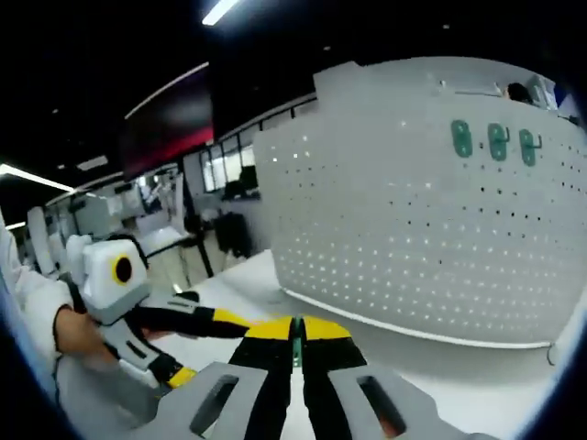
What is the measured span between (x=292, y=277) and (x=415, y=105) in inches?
104.94

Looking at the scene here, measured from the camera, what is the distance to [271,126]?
4101 millimetres

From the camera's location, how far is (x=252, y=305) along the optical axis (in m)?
0.42

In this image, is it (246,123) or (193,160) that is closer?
(246,123)

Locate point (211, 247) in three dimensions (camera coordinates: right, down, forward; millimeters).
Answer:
(-1484, 374, 3146)

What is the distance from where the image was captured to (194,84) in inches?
19.48

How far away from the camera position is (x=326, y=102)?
2511 mm

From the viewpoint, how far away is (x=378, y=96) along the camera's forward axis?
6.739ft

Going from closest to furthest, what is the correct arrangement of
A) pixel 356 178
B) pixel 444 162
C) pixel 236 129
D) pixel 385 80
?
pixel 444 162, pixel 356 178, pixel 385 80, pixel 236 129

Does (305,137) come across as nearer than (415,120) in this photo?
No

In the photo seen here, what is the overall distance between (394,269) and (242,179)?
282.5 cm

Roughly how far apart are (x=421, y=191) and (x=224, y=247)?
276.4cm

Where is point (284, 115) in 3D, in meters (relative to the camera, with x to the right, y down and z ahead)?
(-0.265, -2.452, 3.814)

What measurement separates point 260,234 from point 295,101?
2.83 meters

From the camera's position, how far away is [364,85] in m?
2.09

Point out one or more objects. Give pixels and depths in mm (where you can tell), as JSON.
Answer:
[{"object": "plate", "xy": [412, 212], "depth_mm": 221}, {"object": "green hook assembly", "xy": [296, 346]}]

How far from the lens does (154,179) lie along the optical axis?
11.823 feet

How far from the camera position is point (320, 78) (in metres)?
2.37
